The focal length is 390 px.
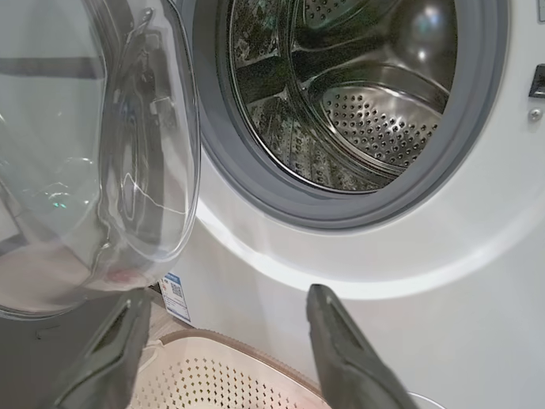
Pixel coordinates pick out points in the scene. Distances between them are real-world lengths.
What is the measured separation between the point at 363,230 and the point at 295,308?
0.153 m

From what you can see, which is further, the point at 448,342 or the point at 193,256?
the point at 193,256

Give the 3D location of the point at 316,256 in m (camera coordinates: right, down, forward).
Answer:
(0.053, 0.066, 0.479)

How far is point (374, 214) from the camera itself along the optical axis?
40.7 cm

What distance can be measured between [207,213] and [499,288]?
1.155ft

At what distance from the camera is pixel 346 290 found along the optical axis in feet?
1.509

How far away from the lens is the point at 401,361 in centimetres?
44.7

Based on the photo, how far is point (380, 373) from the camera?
7.5 cm

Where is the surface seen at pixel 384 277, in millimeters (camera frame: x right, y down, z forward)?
(119, 81, 431)

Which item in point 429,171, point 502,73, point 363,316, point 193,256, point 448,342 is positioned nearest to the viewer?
point 502,73

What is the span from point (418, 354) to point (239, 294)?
255mm

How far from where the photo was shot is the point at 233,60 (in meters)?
0.525

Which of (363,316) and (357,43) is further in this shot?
(357,43)

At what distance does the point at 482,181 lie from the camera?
1.113 feet

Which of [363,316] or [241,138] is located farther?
[241,138]

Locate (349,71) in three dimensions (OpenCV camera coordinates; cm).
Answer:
(13.5, -23.6, 73.7)

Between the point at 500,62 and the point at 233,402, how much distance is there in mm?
524

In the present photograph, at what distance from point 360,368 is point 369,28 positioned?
71.9 centimetres

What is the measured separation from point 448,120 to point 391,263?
6.22 inches

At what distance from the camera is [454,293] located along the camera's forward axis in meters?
0.374

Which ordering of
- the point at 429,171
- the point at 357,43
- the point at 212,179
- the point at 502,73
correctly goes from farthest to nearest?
the point at 357,43, the point at 212,179, the point at 429,171, the point at 502,73

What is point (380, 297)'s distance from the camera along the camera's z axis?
1.395 feet

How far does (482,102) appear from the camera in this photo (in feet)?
1.033
